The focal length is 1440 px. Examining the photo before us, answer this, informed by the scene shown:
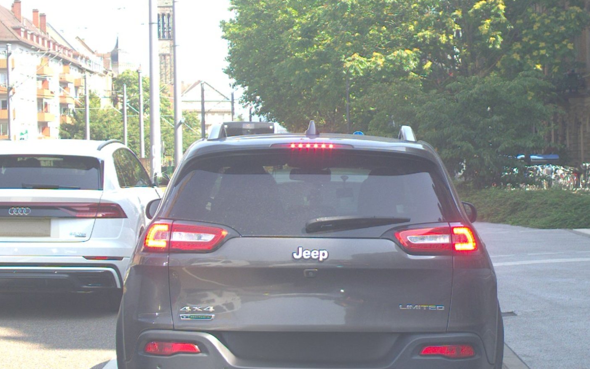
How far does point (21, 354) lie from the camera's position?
36.5 ft

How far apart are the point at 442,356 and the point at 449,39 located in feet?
195

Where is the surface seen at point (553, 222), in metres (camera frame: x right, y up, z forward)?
(4.85, -0.72, 27.06)

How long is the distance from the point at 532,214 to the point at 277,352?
23.3 meters

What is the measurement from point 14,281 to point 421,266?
7288 mm

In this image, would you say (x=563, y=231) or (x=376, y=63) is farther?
(x=376, y=63)

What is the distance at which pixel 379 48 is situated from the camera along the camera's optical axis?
7554 cm

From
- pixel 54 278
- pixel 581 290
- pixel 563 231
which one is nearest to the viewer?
pixel 54 278

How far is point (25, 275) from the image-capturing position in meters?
12.9

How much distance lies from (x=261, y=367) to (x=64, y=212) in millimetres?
6993

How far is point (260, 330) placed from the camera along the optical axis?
631cm

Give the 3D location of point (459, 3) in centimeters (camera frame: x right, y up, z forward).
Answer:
(762, 836, 6690)

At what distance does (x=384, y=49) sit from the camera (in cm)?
6597

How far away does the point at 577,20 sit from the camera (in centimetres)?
6264

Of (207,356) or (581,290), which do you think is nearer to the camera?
(207,356)

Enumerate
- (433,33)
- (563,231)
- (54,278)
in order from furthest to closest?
1. (433,33)
2. (563,231)
3. (54,278)

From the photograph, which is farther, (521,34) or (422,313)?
(521,34)

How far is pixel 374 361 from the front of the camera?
249 inches

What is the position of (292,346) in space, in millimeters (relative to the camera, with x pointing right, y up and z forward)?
(-12, -708, 6366)

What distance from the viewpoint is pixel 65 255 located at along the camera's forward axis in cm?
1295

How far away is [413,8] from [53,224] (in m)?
54.8

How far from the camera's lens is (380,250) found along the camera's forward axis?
6.32 metres

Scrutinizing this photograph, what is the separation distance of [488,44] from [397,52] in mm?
12733
